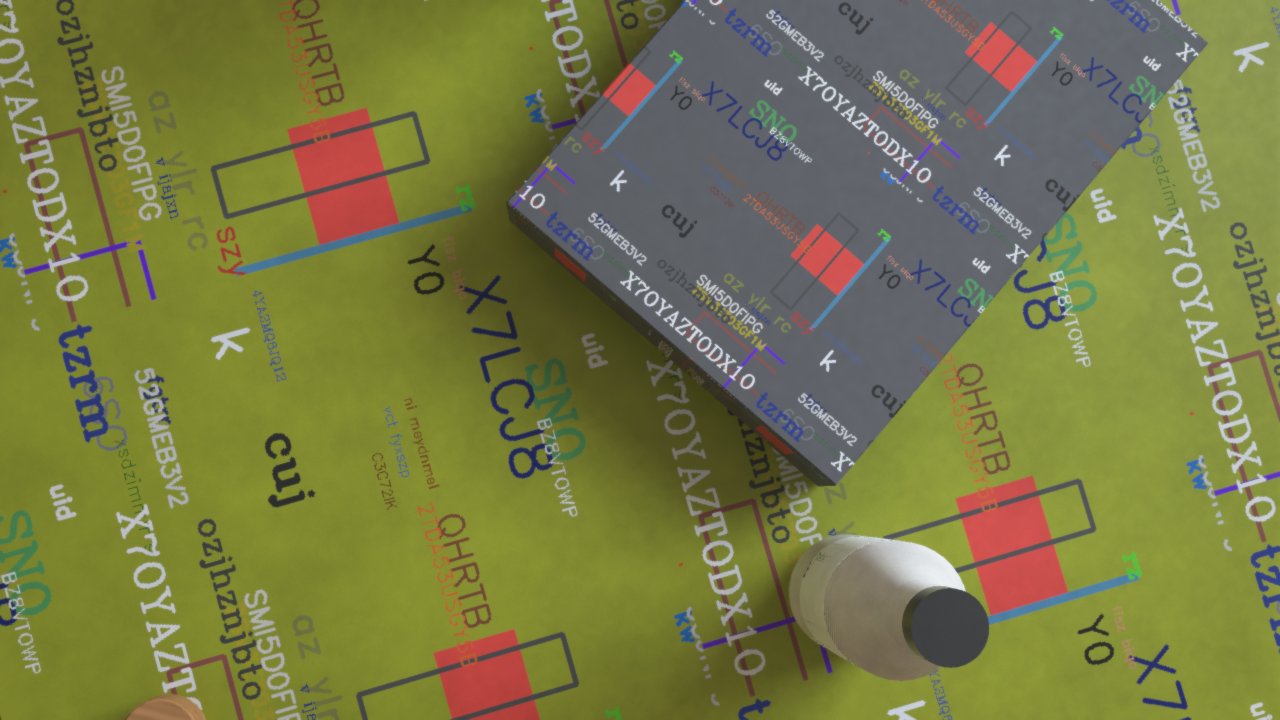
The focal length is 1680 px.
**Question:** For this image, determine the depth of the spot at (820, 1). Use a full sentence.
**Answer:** From where the picture was taken, the spot at (820, 1) is about 83.3 cm away.

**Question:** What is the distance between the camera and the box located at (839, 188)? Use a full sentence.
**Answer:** In camera coordinates, the box located at (839, 188) has a depth of 82.6 cm.

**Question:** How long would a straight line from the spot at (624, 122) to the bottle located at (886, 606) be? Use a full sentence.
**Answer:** The 3D distance between the spot at (624, 122) and the bottle located at (886, 606) comes to 27.9 cm.

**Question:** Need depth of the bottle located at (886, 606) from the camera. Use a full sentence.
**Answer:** The range from the camera to the bottle located at (886, 606) is 68.6 cm.

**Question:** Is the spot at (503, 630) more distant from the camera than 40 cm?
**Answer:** Yes

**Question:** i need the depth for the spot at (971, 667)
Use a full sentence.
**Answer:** The z-distance from the camera to the spot at (971, 667) is 86.9 cm.

